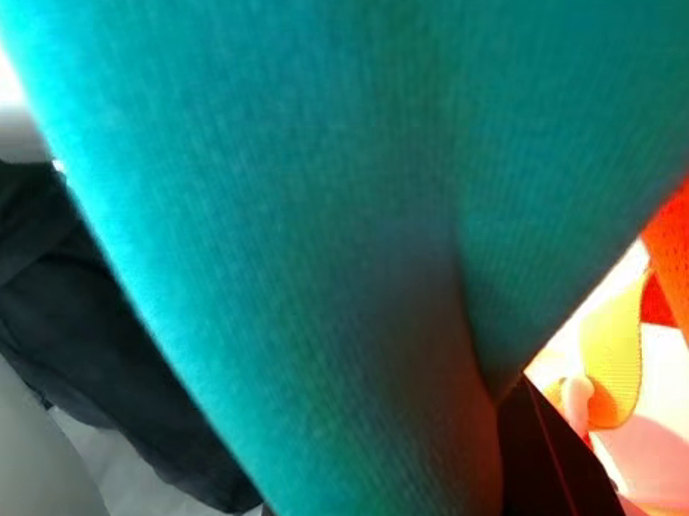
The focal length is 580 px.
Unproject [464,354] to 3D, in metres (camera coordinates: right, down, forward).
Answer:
(0.012, 0.010, 0.058)

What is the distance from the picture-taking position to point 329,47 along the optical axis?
5.3 cm

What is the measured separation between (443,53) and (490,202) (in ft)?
0.048

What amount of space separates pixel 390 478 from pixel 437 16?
4.3 cm

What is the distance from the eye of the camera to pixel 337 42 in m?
0.053

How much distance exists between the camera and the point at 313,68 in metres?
0.053

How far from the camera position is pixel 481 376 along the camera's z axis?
0.062 metres

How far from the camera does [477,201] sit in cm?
5.6

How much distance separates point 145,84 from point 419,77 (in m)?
0.025

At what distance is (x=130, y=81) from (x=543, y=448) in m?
0.058

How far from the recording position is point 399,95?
5.4 centimetres

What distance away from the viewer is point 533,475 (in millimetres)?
62

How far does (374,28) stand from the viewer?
5.3cm

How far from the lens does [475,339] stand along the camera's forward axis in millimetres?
60

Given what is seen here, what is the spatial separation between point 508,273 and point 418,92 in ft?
0.064

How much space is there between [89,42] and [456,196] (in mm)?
36

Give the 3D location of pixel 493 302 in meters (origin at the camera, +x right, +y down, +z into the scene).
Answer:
(0.015, 0.005, 0.058)

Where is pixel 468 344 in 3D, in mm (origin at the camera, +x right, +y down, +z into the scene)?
(13, 9, 59)
